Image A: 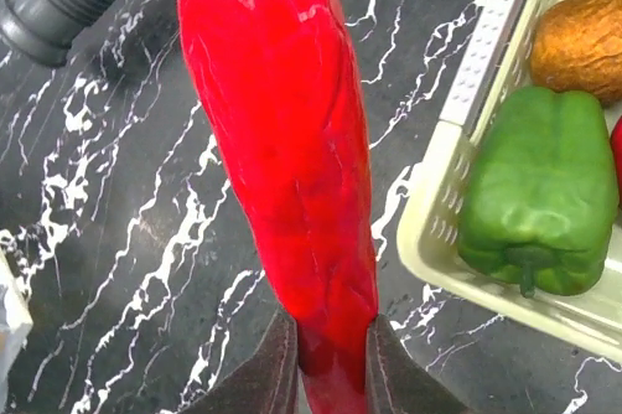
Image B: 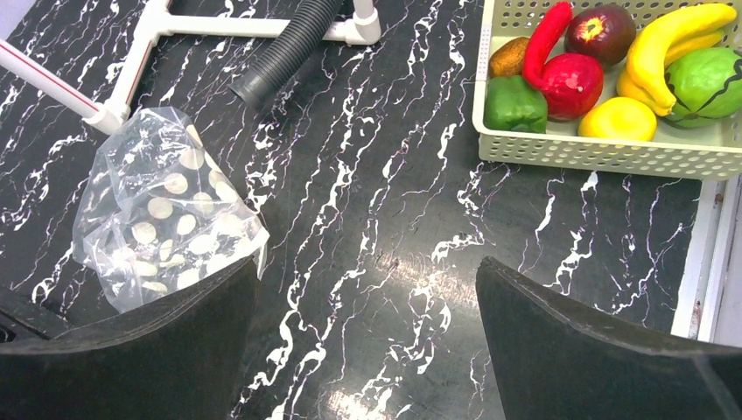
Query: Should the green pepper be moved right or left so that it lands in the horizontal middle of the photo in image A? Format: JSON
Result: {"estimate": "left"}
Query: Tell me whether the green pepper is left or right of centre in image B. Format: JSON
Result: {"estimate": "right"}
